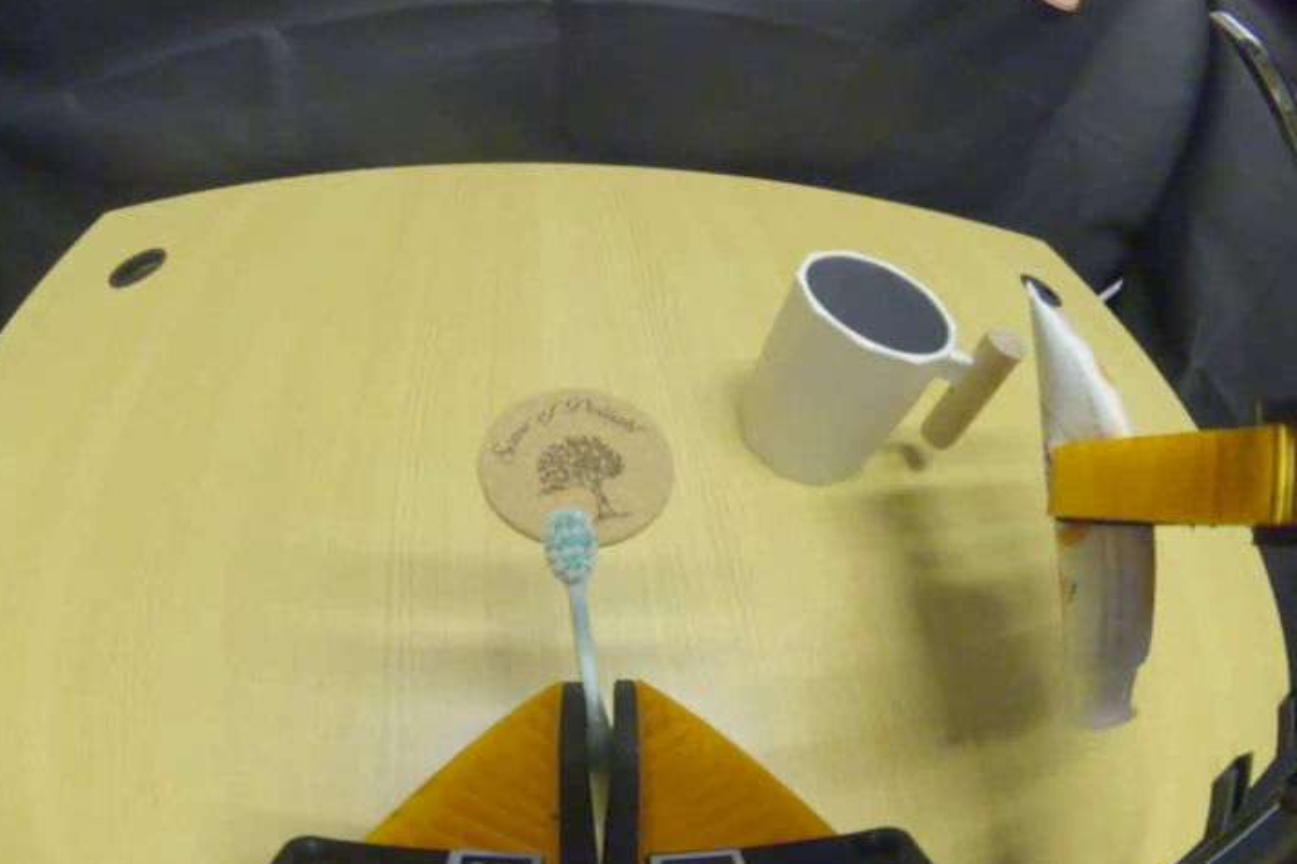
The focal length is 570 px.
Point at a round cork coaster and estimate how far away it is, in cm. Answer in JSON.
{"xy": [577, 453], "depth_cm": 28.4}
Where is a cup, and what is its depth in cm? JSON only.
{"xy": [861, 350], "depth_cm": 21.9}
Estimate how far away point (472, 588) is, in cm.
23.7
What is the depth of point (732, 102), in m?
0.57
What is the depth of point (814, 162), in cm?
63.0
